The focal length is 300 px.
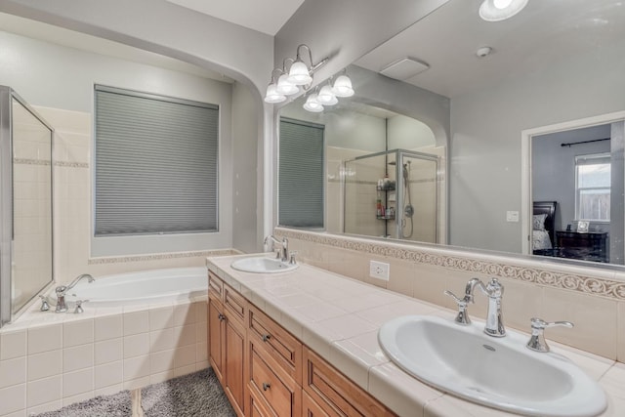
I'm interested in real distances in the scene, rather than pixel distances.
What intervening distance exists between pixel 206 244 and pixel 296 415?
2.80 m

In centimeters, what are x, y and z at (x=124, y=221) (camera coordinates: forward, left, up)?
(311, 195, -13)

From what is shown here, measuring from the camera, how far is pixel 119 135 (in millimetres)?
3072

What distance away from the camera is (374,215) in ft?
5.42

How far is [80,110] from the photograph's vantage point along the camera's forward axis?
2840 mm

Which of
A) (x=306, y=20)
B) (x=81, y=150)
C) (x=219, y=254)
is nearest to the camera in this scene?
(x=306, y=20)

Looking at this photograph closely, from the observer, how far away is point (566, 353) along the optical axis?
81 centimetres

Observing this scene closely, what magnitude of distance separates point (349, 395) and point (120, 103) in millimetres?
3442

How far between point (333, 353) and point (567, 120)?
98 centimetres

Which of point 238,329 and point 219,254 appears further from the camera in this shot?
point 219,254

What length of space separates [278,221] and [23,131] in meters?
1.96

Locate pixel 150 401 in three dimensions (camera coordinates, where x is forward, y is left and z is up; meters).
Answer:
(1.89, 1.02, -1.22)

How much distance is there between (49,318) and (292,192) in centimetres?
174

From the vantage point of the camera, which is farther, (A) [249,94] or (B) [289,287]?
(A) [249,94]

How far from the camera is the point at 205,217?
3.54 metres

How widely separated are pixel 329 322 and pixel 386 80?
121 centimetres

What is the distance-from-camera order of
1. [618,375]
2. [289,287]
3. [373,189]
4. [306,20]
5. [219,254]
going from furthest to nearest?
[219,254] > [306,20] > [373,189] > [289,287] > [618,375]

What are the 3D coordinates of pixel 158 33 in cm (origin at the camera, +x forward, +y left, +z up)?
(204, 105, 119)

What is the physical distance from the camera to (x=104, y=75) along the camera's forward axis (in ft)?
9.66

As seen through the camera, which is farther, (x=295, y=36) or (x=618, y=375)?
(x=295, y=36)

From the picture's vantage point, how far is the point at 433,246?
1.29 metres

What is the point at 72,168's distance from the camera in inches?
110

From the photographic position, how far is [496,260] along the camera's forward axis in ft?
3.36
